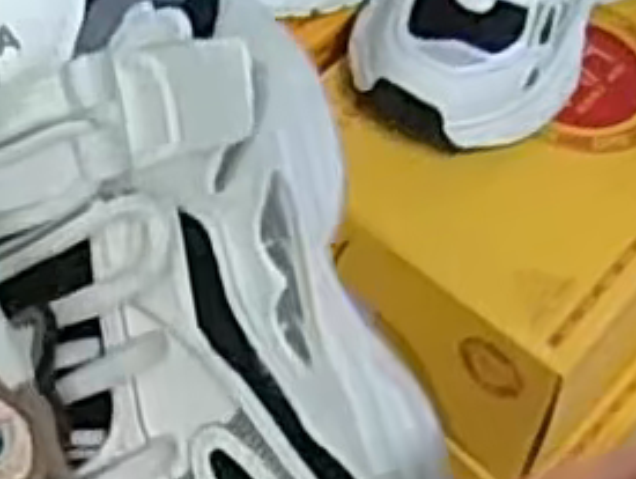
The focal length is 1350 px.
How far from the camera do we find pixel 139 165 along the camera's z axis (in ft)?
0.748

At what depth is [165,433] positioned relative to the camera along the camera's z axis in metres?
0.222

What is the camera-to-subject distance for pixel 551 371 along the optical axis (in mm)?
597

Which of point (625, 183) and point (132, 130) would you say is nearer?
point (132, 130)

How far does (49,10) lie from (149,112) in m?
0.026

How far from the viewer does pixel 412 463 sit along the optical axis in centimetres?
26.5

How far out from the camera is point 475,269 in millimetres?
617

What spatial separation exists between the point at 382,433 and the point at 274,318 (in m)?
0.034

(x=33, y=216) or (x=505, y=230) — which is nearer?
(x=33, y=216)

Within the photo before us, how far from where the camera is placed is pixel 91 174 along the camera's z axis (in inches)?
8.74

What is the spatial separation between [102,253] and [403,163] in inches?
16.89

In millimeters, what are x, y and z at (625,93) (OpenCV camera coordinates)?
(158, -75, 695)

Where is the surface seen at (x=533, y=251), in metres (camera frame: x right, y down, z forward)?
(0.099, 0.005, 0.625)

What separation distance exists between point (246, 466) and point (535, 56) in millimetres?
442

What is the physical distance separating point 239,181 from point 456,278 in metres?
0.368

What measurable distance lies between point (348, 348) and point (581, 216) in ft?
1.273

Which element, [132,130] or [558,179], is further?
[558,179]

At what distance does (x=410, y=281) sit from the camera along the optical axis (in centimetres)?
63.6

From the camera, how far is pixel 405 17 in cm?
63.0

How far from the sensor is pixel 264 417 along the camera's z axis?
237mm

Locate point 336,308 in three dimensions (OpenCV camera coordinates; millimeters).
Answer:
(4, 14, 283)
